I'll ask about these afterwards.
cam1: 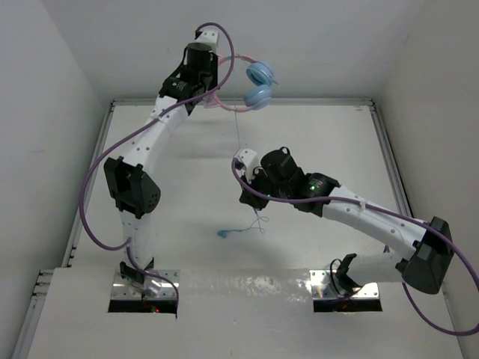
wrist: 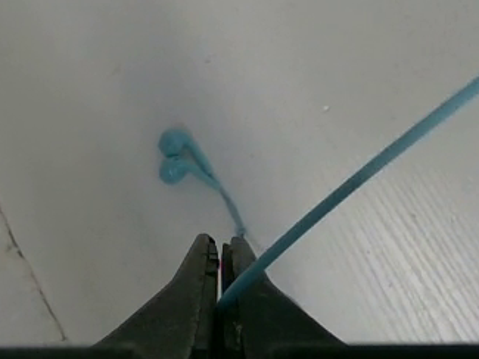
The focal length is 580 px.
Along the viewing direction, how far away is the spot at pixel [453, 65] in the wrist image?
0.331 m.
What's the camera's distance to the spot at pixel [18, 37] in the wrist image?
0.365 m.
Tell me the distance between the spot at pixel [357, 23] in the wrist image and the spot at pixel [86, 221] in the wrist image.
0.203 m.
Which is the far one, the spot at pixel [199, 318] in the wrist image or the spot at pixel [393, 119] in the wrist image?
The spot at pixel [393, 119] in the wrist image.
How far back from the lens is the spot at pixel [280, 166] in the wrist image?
0.344 m.
